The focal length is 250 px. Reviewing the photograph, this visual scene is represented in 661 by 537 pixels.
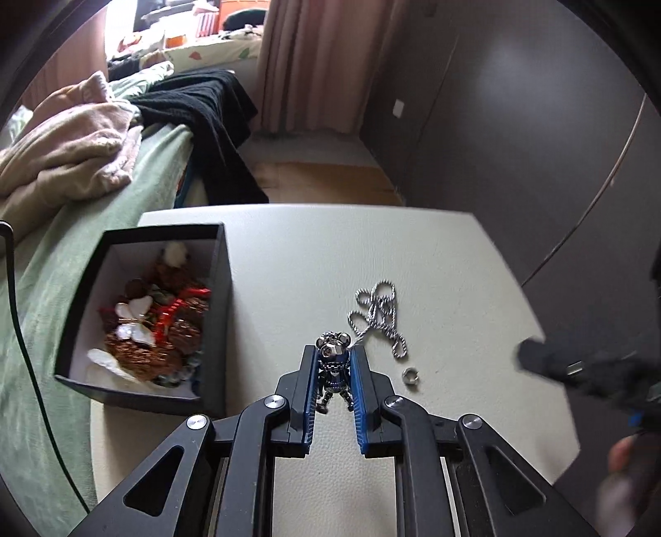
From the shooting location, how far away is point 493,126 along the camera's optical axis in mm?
535

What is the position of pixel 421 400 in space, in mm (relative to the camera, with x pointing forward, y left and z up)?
(166, -65, -84)

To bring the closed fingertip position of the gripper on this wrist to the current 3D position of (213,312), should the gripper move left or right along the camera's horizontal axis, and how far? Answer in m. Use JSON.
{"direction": "left", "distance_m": 0.064}

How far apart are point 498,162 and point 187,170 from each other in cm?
83.0

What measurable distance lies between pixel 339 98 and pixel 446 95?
74.3cm

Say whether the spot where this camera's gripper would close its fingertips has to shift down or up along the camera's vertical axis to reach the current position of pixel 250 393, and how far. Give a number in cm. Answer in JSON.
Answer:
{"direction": "down", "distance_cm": 3.5}

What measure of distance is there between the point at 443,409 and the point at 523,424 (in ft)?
0.314

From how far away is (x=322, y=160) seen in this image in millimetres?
1219

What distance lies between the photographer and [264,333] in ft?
0.581

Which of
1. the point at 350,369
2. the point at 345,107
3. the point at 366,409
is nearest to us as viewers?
the point at 366,409

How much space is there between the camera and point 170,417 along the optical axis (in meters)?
0.124

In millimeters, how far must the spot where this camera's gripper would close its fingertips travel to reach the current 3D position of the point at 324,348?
10

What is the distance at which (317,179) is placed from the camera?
1.101 metres

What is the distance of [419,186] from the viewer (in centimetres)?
97.2

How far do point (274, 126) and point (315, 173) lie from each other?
1.589 ft

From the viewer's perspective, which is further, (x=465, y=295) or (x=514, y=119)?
(x=514, y=119)

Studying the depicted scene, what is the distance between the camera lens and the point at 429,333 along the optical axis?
0.202 meters

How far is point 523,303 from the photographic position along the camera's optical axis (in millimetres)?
239

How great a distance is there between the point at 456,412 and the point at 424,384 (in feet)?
0.120

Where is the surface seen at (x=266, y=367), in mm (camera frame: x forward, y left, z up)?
(163, 45, -55)

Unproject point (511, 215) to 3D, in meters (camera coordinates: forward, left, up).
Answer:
(0.555, -0.495, 0.199)

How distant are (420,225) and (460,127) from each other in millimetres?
705

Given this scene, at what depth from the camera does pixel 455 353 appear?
0.194 metres

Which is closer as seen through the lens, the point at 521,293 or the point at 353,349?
the point at 353,349

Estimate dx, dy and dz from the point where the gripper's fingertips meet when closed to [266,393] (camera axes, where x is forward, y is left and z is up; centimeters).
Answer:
(2.2, 4.3, -3.5)

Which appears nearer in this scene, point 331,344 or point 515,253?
point 331,344

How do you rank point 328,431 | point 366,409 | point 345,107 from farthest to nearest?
point 345,107, point 328,431, point 366,409
